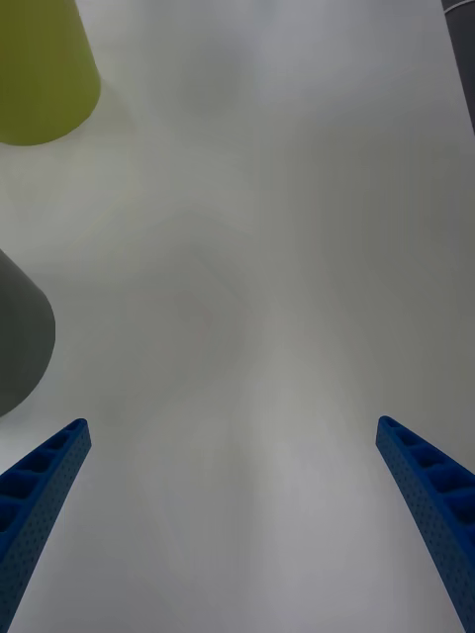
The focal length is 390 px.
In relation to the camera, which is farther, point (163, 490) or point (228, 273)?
point (228, 273)

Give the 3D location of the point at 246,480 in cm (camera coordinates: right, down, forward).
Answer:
(0.9, 13.2, 31.7)

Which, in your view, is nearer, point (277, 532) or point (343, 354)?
point (277, 532)

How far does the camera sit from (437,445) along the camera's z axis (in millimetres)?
318

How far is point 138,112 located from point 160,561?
472 mm

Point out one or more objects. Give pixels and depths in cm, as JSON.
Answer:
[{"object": "green bin", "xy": [40, 69], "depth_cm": 38.6}, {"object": "gray bin", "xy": [20, 341], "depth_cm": 31.1}]

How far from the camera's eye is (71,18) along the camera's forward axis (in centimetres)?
39.4

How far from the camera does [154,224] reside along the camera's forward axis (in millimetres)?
409

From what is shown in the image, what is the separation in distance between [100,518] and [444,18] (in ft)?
2.262

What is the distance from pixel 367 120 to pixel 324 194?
11.5 centimetres

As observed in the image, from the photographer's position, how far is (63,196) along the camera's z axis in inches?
16.90

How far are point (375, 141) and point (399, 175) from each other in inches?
1.98

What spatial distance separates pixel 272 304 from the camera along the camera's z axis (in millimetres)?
370

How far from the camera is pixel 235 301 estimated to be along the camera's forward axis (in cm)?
37.3

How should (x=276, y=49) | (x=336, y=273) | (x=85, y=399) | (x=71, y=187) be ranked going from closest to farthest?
(x=85, y=399), (x=336, y=273), (x=71, y=187), (x=276, y=49)

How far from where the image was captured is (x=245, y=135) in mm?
442

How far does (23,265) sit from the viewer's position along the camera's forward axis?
0.402m

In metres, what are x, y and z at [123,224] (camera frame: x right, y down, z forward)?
(-0.120, -0.100, 0.411)
